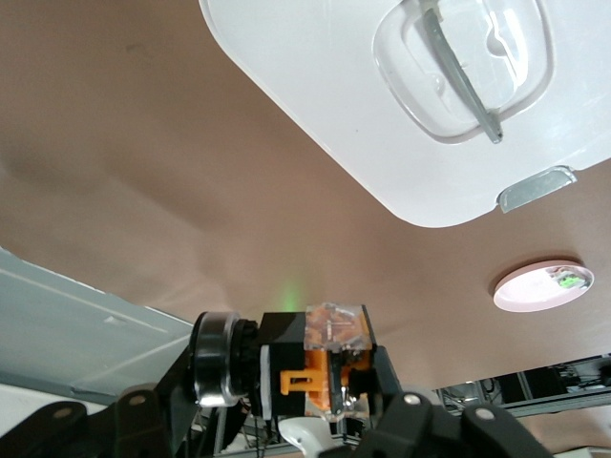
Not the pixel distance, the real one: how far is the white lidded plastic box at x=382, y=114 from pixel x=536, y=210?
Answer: Estimated: 432 millimetres.
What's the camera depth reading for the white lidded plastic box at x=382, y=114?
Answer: 278 millimetres, roughly.
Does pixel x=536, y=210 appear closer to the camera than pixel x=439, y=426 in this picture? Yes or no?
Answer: no
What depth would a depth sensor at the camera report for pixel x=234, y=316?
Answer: Maybe 148 millimetres.
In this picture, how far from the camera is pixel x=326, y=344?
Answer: Its depth is about 132 millimetres.
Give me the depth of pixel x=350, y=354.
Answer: 134 millimetres or so.
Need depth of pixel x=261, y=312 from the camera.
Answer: It's about 843 millimetres away.
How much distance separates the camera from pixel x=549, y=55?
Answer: Its depth is about 246 millimetres.
